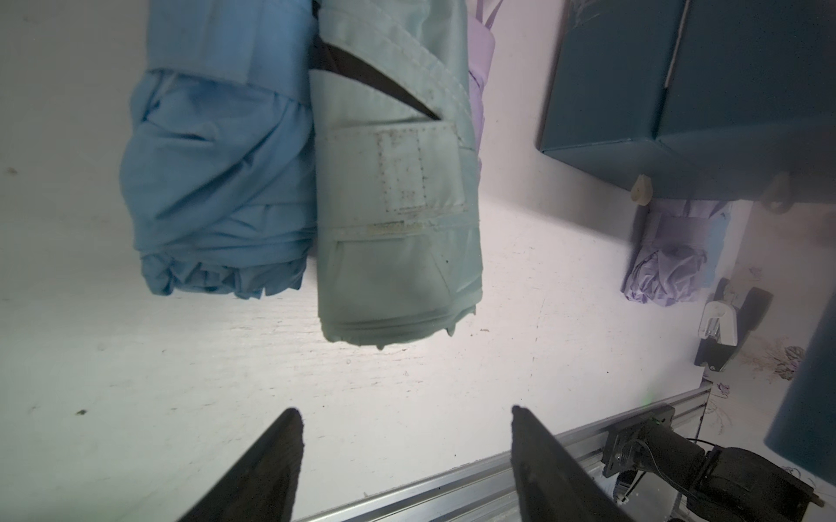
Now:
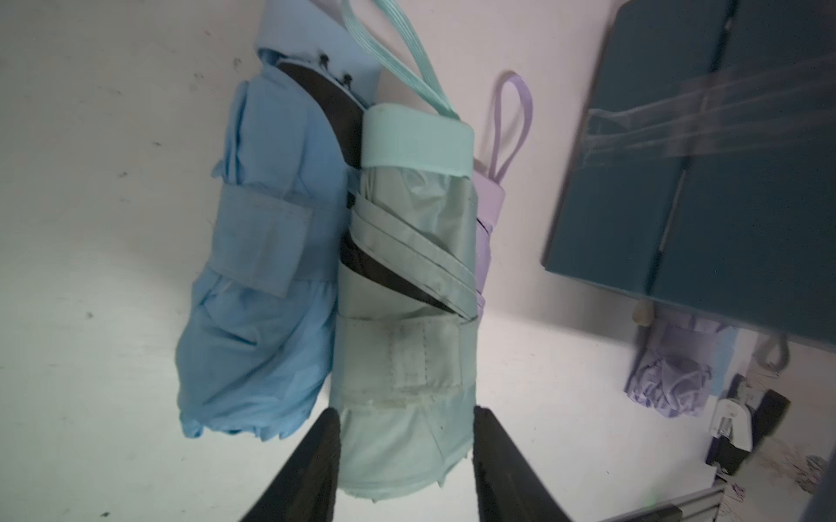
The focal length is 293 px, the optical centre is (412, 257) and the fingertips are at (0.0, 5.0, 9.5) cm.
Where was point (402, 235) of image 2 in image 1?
[382, 25]
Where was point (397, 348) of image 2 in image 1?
[388, 159]
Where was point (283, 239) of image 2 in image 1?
[231, 8]
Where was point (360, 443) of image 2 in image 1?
[356, 278]
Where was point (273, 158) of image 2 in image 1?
out of view
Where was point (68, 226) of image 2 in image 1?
out of view
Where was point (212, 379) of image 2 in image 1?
[164, 186]
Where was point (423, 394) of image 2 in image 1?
[423, 219]
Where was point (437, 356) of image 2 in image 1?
[436, 171]
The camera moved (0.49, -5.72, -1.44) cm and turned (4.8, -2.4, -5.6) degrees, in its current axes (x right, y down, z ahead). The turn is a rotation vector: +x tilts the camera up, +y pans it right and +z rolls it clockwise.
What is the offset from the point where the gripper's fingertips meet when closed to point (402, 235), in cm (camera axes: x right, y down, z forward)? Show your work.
Same point in image 1: (382, 25)
Lens distortion: small
With the camera's turn undone = (382, 25) rotated by (-4.8, 2.4, 5.6) degrees = (416, 62)
Disparity in y = 62 - 235 = -173 px
Pixels from centre = 62 - 257 = -195 px
Depth = (focal length * move down - pixels from centre * move ahead) / disparity = (293 * (-5.72) - (-195) * (-1.44)) / (-173) = (-1675.96 - 280.8) / (-173) = -1956.76 / (-173) = 11.3 cm
Right of the camera = (x - centre x) * depth / focal length = (402 - 412) * 11.3 / 293 = -0.4 cm
Down from the camera = (y - centre y) * depth / focal length = (235 - 257) * 11.3 / 293 = -0.8 cm
From the fingertips = (right, down, depth) - fingertips = (-0.4, -0.8, 11.3) - (0.0, 5.0, 9.5) = (-0.4, -5.8, 1.8) cm
Is that point where the fingertips would close? no
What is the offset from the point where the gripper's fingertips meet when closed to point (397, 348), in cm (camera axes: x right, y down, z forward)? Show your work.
Same point in image 1: (388, 159)
Lens distortion: small
With the camera's turn undone = (388, 159) rotated by (-4.8, 2.4, 5.6) degrees = (409, 185)
Disparity in y = 185 - 348 = -163 px
Pixels from centre = 185 - 257 = -72 px
Depth = (focal length * move down - pixels from centre * move ahead) / disparity = (293 * (-5.72) - (-72) * (-1.44)) / (-163) = (-1675.96 - 103.68) / (-163) = -1779.64 / (-163) = 10.9 cm
Right of the camera: about -0.6 cm
Down from the camera: about 3.2 cm
From the fingertips = (right, down, depth) - fingertips = (-0.6, 3.2, 10.9) - (0.0, 5.0, 9.5) = (-0.6, -1.8, 1.4) cm
Is that point where the fingertips would close? no
